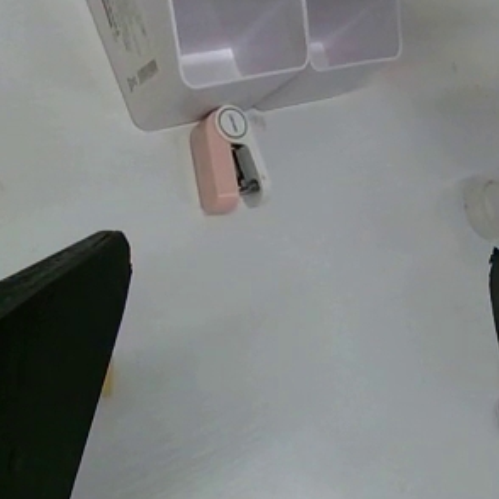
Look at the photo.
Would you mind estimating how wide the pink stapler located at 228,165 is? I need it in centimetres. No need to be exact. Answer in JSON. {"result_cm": 4}
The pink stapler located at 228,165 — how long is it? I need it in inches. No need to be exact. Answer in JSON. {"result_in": 2}
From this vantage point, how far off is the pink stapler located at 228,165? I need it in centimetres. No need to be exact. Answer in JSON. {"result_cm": 42}
